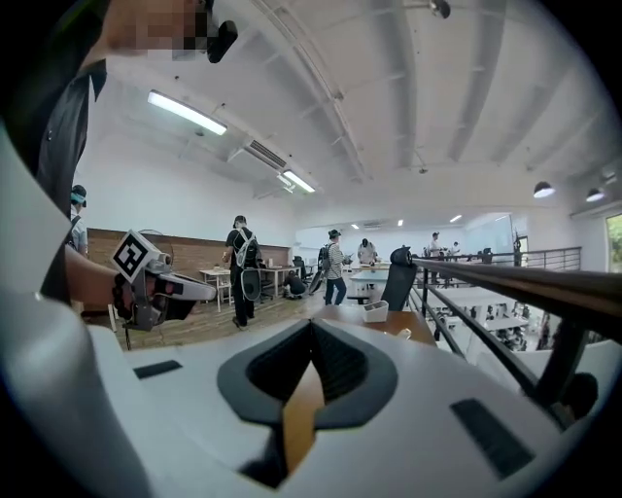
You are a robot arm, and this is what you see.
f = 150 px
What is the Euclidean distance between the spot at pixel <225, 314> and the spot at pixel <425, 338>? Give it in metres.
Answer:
About 2.906m apart.
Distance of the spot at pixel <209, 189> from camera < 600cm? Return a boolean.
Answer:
True
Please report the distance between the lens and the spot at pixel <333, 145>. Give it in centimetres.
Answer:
Around 279.4cm.
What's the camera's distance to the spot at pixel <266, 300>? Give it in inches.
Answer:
Its depth is about 130.6in.
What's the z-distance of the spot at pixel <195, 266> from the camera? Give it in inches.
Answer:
103.3in or so.
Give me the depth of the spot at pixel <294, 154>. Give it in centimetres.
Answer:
It's roughly 301.4cm from the lens.
